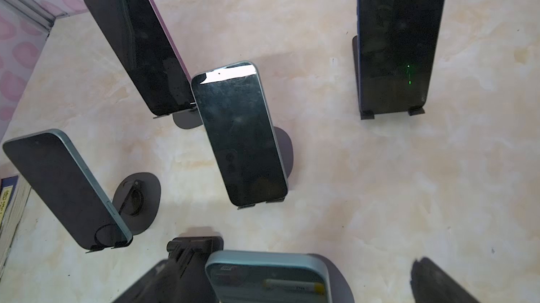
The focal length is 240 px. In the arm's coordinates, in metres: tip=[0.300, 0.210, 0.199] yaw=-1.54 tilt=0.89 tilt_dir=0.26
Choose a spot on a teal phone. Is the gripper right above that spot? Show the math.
Teal phone: at (270, 299)
Where the gripper would land: (308, 265)
Offset right in the image ≈ -0.027 m
Offset up in the image ≈ -0.019 m
Image right, in the arm's axes = (cos(yaw), sin(yaw)) = (cos(-1.54), sin(-1.54)) = (0.031, -1.000)
Image up, in the arm's axes = (-sin(yaw), cos(yaw)) = (1.000, 0.031)
Move = offset right * image right + offset up * image up = -0.027 * (0.031, -1.000) + (-0.019) * (1.000, 0.031) = (-0.020, 0.026) m
Target = tip + move = (0.300, 0.210) + (-0.020, 0.026) = (0.280, 0.236) m
Length of the move = sqrt((-0.020)^2 + 0.026^2) = 0.033 m
Lined up (within 0.02 m)? 0.033 >= 0.02, so no
